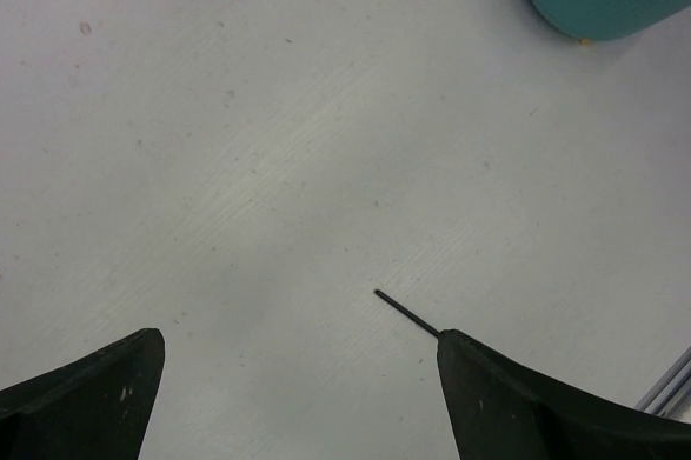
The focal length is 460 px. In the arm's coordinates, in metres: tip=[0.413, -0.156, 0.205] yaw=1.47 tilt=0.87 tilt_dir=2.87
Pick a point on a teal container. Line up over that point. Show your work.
Teal container: at (598, 20)
Spot straight below the gripper: (258, 301)
Offset right in the picture ~ 0.248 m
Offset up in the picture ~ 0.208 m
Picture right, in the arm's axes = (cos(yaw), sin(yaw)) = (cos(1.47), sin(1.47)) = (0.101, 0.995)
Picture up, in the arm's axes = (-sin(yaw), cos(yaw)) = (-0.995, 0.101)
Move = offset right * picture right + offset up * picture up = 0.248 * (0.101, 0.995) + 0.208 * (-0.995, 0.101) = (-0.182, 0.268) m
New position = tip + move = (0.413, -0.156) + (-0.182, 0.268) = (0.231, 0.112) m
Length of the move = sqrt((-0.182)**2 + 0.268**2) = 0.324 m
Lined up already (within 0.02 m)? 0.324 >= 0.02, so no
